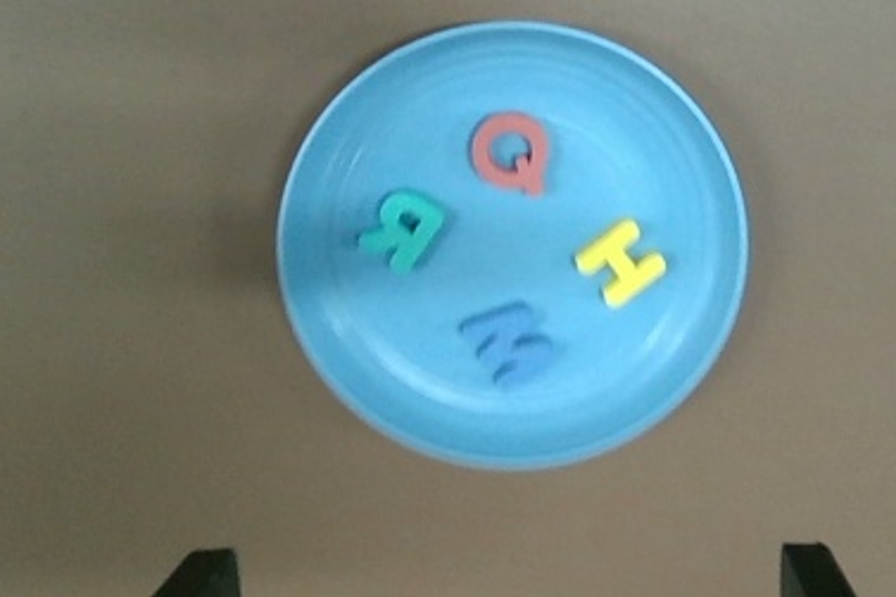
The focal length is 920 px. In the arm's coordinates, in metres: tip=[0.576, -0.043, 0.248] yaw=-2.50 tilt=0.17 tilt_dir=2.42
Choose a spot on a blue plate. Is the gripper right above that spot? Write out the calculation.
Blue plate: at (512, 224)
Where the gripper would land: (521, 198)
Offset right in the image ≈ -0.005 m
Offset up in the image ≈ -0.011 m
Image right, in the arm's axes = (cos(yaw), sin(yaw)) = (cos(-2.50), sin(-2.50)) = (-0.801, -0.598)
Image up, in the arm's axes = (-sin(yaw), cos(yaw)) = (0.598, -0.801)
Move = offset right × image right + offset up × image up = -0.005 × (-0.801, -0.598) + (-0.011) × (0.598, -0.801) = (-0.003, 0.012) m
Target = tip + move = (0.576, -0.043) + (-0.003, 0.012) = (0.573, -0.031) m
Distance to move = √((-0.003)² + 0.012²) = 0.012 m
Lined up (within 0.02 m)? 0.012 < 0.02, so yes
